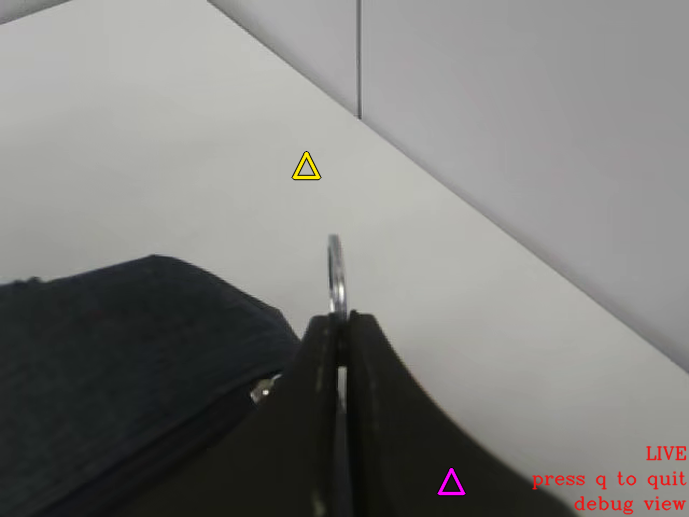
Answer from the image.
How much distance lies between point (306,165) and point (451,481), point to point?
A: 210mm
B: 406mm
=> B
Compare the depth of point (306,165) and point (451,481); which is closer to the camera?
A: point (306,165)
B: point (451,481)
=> B
